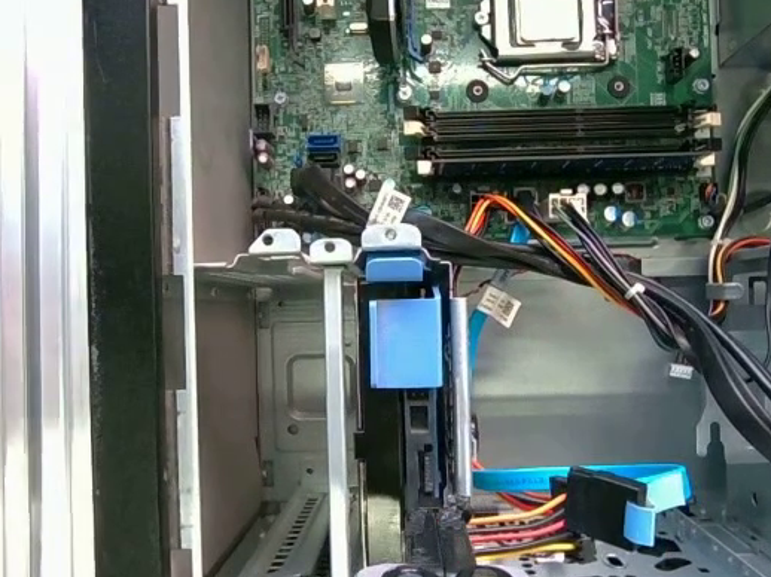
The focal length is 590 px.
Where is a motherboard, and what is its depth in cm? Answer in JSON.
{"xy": [538, 75], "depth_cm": 31.3}
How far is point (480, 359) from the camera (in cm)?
33.1
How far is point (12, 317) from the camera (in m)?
0.34
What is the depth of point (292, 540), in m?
0.25
